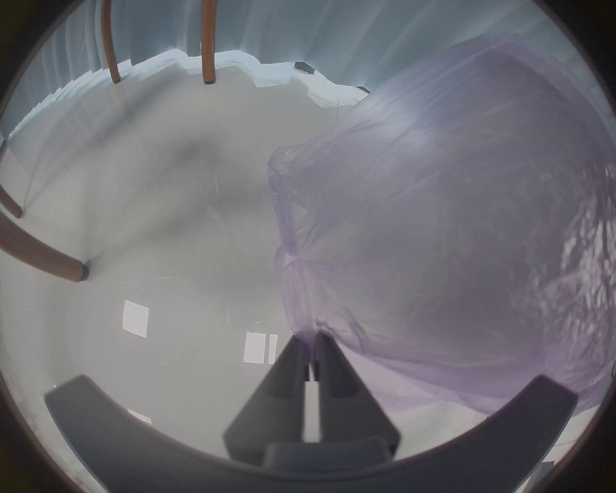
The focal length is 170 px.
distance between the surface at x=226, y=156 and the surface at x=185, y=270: 17 cm
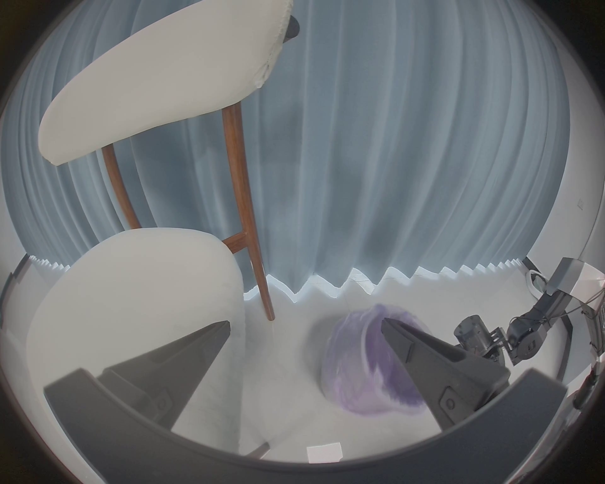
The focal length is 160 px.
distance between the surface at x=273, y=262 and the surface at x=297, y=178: 35 cm
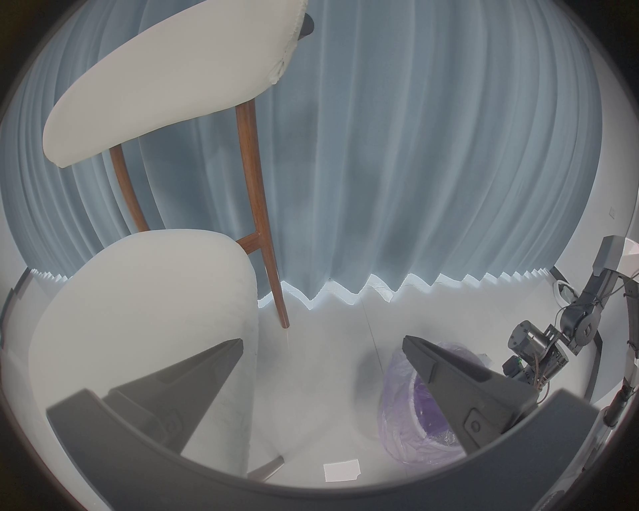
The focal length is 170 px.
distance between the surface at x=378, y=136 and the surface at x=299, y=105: 19 cm
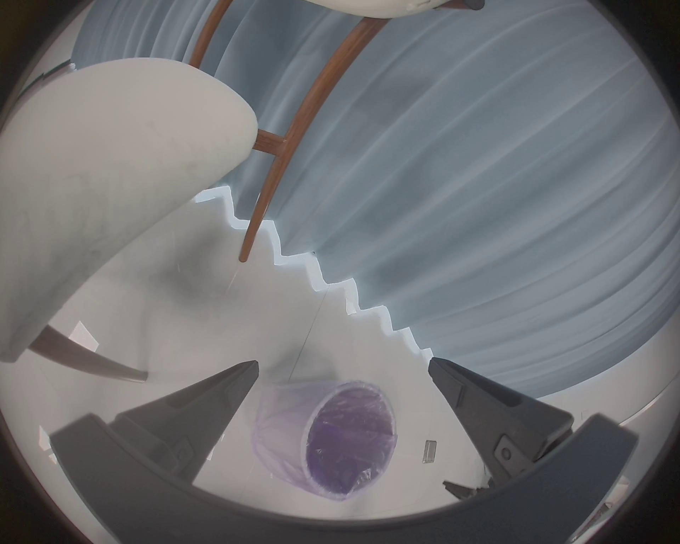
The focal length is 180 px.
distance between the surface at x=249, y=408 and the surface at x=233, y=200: 64 cm
